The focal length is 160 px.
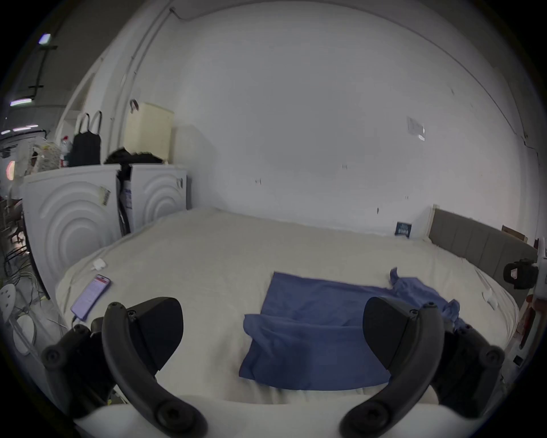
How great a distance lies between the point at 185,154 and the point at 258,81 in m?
0.934

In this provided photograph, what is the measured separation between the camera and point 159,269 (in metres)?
0.412

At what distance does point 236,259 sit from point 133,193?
73.7cm

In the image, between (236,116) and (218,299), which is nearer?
(218,299)

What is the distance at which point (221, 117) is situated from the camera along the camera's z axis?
1161 mm

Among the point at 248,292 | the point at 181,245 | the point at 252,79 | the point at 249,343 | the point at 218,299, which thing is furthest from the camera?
the point at 252,79

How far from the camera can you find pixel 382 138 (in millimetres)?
1002

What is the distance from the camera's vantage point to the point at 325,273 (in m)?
0.527

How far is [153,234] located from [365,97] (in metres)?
1.724

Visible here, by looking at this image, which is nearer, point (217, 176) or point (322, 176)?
point (322, 176)

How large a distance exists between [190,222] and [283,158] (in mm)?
793

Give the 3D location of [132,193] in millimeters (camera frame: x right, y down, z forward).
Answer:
(-796, -147, 675)

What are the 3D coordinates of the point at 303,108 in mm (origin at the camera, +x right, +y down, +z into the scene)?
(231, -858, 1049)

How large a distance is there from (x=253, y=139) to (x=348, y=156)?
2.446 ft

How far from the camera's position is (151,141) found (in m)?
0.939

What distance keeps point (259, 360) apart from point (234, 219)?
86.9cm

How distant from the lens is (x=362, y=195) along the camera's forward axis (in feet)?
3.726

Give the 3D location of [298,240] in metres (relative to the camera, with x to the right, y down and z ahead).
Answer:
(0.122, 0.105, 0.795)

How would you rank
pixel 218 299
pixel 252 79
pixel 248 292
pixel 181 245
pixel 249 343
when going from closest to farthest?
1. pixel 249 343
2. pixel 218 299
3. pixel 248 292
4. pixel 181 245
5. pixel 252 79

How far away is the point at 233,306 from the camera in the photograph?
0.345m

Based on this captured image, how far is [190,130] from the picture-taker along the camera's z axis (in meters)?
1.230

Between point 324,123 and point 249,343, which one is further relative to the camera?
point 324,123

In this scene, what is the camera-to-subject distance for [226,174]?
4.168ft
